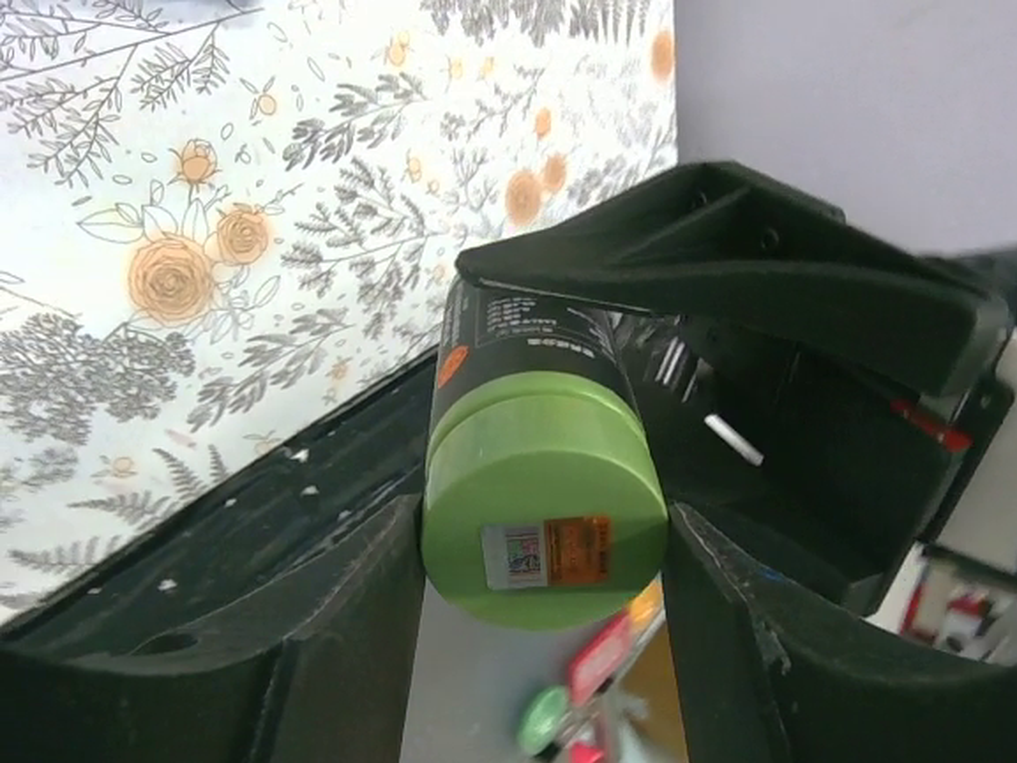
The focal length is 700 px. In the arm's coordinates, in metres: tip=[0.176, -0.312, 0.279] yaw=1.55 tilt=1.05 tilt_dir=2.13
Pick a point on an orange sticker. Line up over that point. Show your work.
Orange sticker: pixel (578, 543)
Where the gripper would land: (544, 514)
Error right in the picture ≈ -0.009 m, after correcting for the viewing angle (in raw pixels, the point is right of the landing spot)
Error up in the picture ≈ 0.003 m
Picture right, in the arm's axes = (cos(yaw), sin(yaw)) = (cos(1.55), sin(1.55)) = (0.021, 1.000)
Picture up, in the arm's axes = (-sin(yaw), cos(yaw)) = (-1.000, 0.021)
Move = error right × picture right + error up × picture up = -0.009 × (0.021, 1.000) + 0.003 × (-1.000, 0.021) = (-0.003, -0.009) m
New position = tip + move = (0.176, -0.312) + (-0.003, -0.009) = (0.173, -0.321) m
Length of the move = √((-0.003)² + (-0.009)²) = 0.009 m
Lined up before the move (within 0.02 m)? 0.009 < 0.02, so yes
